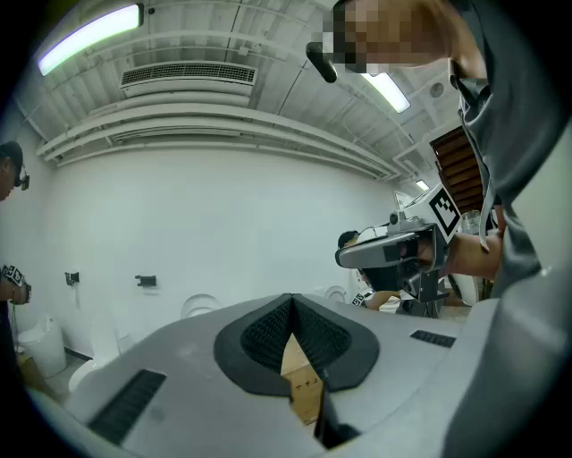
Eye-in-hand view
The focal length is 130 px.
1. I'd like the distance from the camera to the surface at 386,182. Tell me briefly.
It's roughly 9.6 ft from the lens.
2. Tell me the distance from the viewpoint to the surface at 255,280. Tell me briefly.
It's 4.1 ft away.
3. From where this photo was taken, how far away is the surface at 388,156? Tell me briefly.
6.8 ft, roughly.
4. what's the real distance the surface at 386,182 to the surface at 255,280
Tell me briefly.
About 12.2 ft, straight-line.
5. Give the depth of the surface at 339,186 relative to the camera. Tell me briefly.
6.7 ft, roughly.
